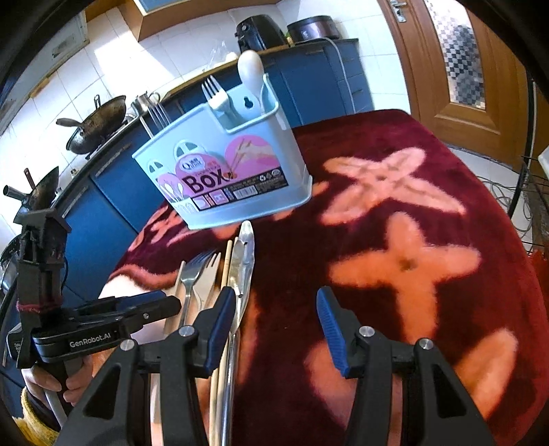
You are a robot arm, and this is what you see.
**What's the camera depth reading for point column 296, row 367? (in cm) Number only.**
10.9

**What's the camera depth reading for point column 239, row 82? (in cm) Number only.**
63.1

**What's the camera depth reading for point column 164, row 214? (in cm) Number only.**
38.9

**What's the camera depth reading for point column 412, row 234? (in cm) Number only.**
13.5

**What's the camera depth reading for point column 282, row 80? (in cm) Number only.**
73.5

**What's the camera depth reading for point column 347, row 394? (in cm) Number only.**
8.6

**Let me check the distance from point column 296, row 367 to point column 347, row 394. (in cm) Number only.**
3.5

**Taking depth into account, what's the distance between point column 109, row 147 and point column 282, row 80? (in cm) Number only.**
73.8

